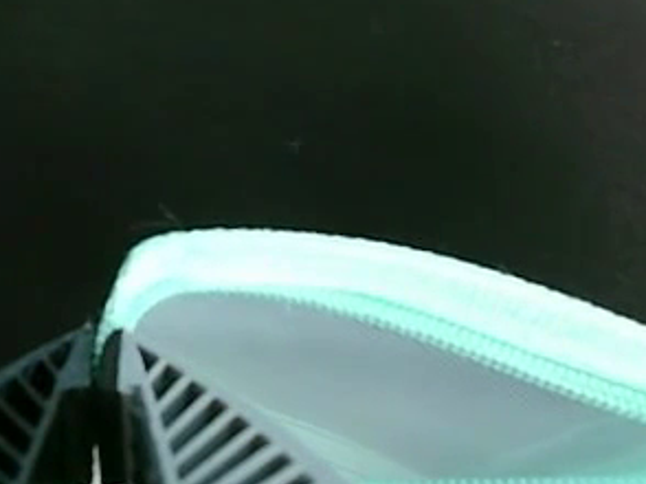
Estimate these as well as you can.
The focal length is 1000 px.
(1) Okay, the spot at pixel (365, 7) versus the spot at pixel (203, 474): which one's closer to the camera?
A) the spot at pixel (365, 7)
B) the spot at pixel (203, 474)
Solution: B)
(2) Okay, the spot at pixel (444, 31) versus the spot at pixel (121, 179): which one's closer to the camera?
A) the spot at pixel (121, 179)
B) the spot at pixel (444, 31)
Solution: A)
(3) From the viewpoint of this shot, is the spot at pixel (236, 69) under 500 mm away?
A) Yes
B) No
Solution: A)
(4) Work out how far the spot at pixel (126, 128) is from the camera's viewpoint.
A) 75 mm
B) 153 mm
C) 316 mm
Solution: C)
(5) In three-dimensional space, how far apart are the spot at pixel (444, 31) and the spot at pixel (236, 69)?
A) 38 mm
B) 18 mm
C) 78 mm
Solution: C)
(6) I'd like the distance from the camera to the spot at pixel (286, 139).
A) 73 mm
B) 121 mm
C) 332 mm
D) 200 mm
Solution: C)
